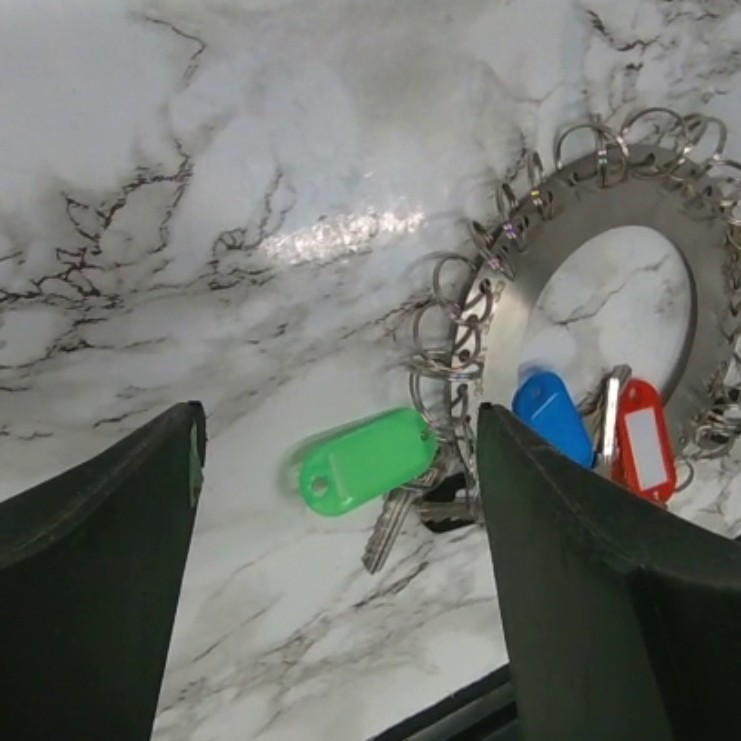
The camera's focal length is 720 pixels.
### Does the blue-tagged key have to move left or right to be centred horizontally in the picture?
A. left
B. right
A. left

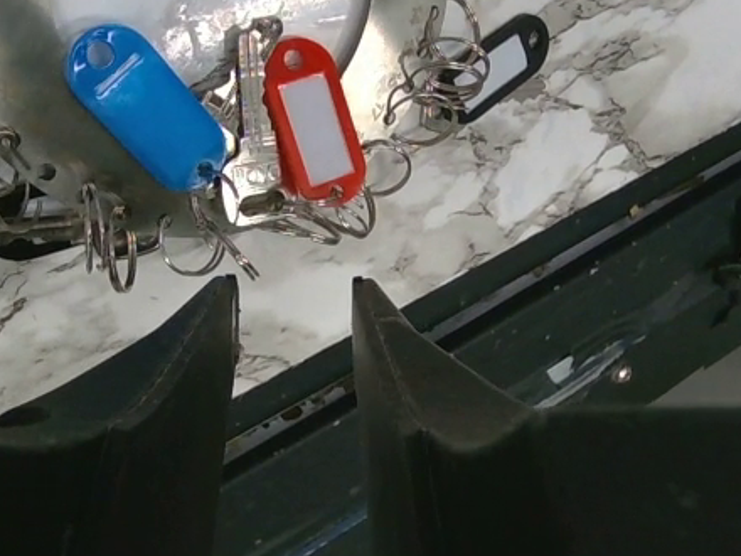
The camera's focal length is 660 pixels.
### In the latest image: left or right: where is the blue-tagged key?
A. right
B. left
B. left

